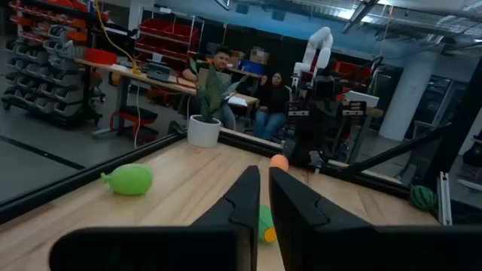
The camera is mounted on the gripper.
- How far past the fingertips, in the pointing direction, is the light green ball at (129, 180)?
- 10.3 inches
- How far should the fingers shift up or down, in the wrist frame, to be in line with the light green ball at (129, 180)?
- Down 5.9 inches
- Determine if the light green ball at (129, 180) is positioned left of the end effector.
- Yes
